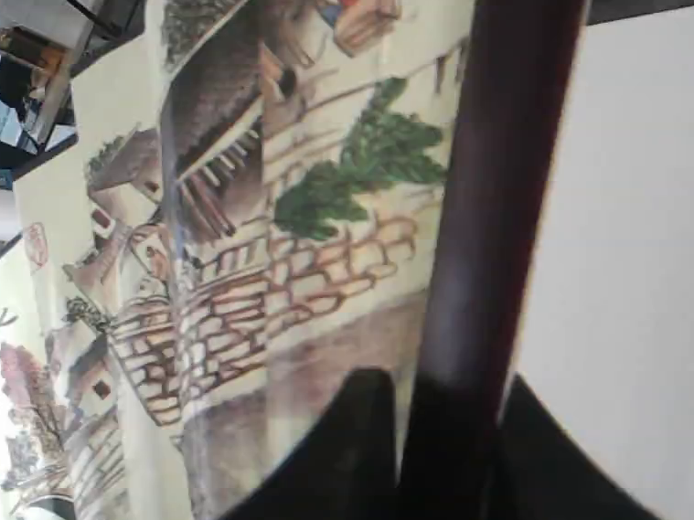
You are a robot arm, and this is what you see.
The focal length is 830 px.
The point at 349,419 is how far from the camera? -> Approximately 0.10 metres.
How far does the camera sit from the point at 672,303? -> Somewhere near 0.31 metres.
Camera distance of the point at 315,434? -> Its depth is about 0.10 metres.
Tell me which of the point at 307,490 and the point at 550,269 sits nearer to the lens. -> The point at 307,490 sits closer.
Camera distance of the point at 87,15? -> The point at 87,15 sits about 2.92 metres away.
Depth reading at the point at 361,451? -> 0.09 metres or so.
